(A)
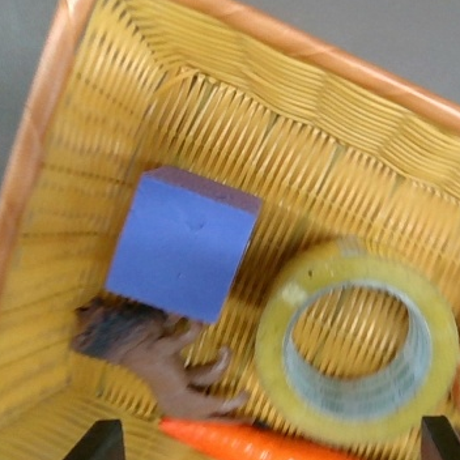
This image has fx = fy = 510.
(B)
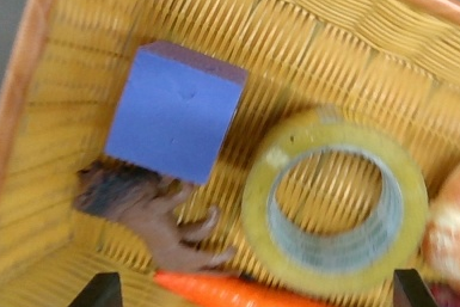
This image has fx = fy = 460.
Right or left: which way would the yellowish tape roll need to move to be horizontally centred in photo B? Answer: Left.
